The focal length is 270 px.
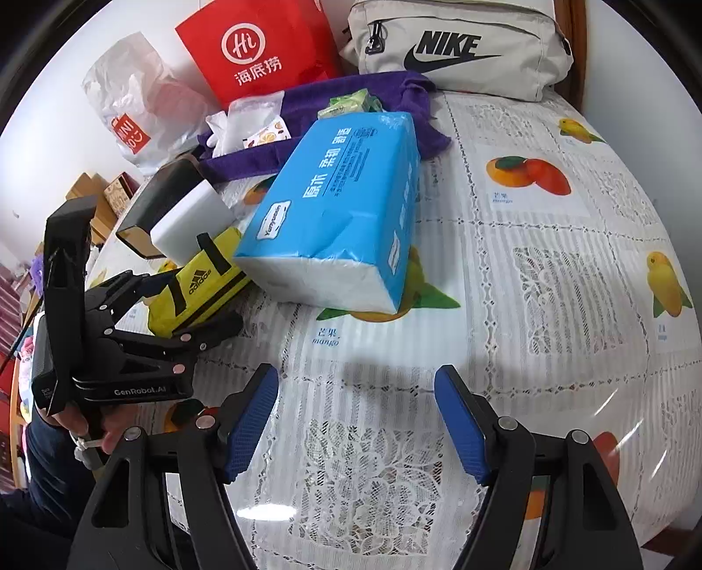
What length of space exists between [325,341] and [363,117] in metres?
0.171

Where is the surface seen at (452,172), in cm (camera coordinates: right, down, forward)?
(8.4, -11.0, 20.8)

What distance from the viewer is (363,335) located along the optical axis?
0.161 metres

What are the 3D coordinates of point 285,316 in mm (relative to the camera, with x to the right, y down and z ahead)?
(-48, 12, 180)

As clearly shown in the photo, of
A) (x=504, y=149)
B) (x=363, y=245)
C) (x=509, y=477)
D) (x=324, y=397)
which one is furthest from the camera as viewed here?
(x=504, y=149)

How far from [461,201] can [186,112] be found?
52.7 centimetres

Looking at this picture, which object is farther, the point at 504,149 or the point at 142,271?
the point at 142,271

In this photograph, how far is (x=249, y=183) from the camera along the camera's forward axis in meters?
0.278

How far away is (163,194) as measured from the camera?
23.3cm

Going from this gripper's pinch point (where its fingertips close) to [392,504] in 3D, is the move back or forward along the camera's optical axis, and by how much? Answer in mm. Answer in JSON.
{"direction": "back", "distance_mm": 19}

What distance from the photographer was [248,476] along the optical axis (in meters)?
0.133

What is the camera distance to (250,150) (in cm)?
25.1

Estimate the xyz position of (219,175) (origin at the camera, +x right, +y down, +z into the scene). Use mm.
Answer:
(-176, -159, 288)

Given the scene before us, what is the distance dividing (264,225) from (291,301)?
58 millimetres

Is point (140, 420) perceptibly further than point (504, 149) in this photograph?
No

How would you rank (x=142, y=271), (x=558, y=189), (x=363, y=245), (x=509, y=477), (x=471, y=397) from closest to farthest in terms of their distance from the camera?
(x=509, y=477) → (x=471, y=397) → (x=363, y=245) → (x=558, y=189) → (x=142, y=271)

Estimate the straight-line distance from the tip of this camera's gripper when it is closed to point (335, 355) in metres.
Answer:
0.033

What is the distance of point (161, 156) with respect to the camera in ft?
1.299

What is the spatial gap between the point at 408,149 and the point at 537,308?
13.9 cm

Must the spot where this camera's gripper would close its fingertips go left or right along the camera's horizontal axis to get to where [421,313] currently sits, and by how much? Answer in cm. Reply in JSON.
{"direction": "right", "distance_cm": 3.8}

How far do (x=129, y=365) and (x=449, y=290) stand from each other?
198mm

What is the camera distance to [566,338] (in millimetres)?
126

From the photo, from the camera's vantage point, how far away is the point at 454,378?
0.100 m

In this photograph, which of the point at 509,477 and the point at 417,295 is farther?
the point at 417,295

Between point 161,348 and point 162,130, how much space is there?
48.4 cm

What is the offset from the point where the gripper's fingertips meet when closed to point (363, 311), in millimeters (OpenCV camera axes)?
(3, -29, 36)

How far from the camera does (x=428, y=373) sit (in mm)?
141
